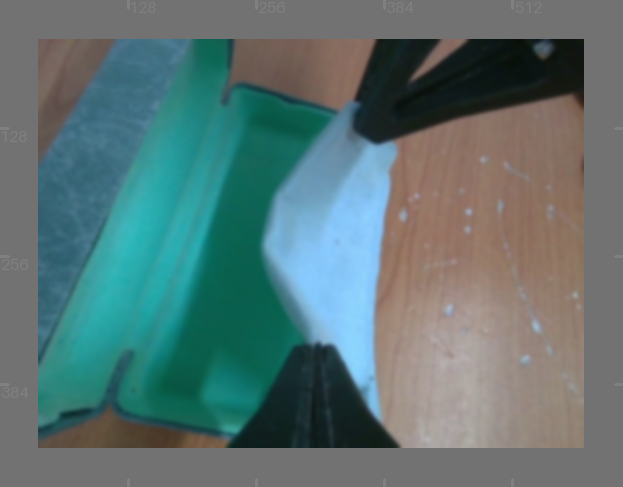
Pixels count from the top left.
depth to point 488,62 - 11.3 cm
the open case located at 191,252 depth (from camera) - 15.0 cm
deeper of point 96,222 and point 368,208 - point 368,208
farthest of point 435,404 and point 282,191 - point 435,404
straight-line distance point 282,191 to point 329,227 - 2.7 cm
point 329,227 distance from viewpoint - 14.2 cm
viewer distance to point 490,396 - 15.8 cm
